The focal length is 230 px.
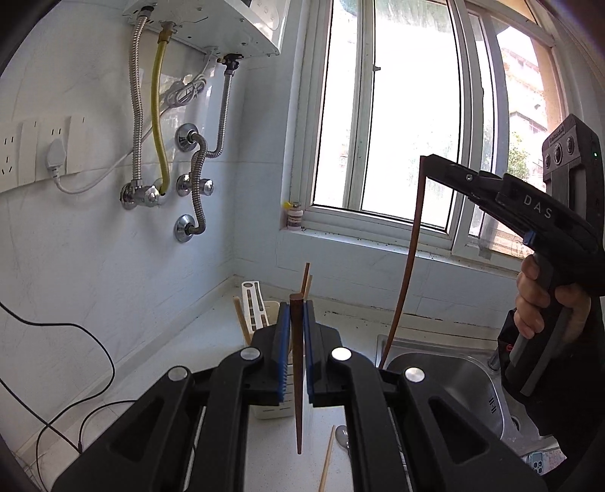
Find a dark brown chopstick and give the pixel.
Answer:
(298, 379)

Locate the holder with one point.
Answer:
(265,409)

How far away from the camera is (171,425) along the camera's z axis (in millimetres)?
45

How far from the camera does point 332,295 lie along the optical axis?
2.236 ft

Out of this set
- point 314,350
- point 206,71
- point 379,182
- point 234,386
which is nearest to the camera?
point 234,386

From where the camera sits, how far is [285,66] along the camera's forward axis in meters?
0.499

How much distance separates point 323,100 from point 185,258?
59.4cm

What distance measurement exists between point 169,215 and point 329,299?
1.624 feet

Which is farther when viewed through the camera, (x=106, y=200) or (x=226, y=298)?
(x=226, y=298)

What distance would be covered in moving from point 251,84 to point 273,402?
739 mm

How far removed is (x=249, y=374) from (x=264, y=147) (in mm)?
633

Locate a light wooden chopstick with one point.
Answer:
(327, 458)

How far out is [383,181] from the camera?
657mm

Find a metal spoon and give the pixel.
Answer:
(342, 435)

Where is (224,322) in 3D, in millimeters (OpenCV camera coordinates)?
(-200, 181, 584)

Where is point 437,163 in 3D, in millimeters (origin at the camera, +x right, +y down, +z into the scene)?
(102, -67, 141)

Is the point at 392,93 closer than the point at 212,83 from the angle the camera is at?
No

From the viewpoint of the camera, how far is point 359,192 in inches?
26.62

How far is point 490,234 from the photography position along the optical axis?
1.748ft

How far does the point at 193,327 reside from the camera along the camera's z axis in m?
0.539

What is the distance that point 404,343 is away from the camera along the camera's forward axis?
0.555 m

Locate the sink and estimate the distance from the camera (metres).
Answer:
(446,379), 0.510 metres
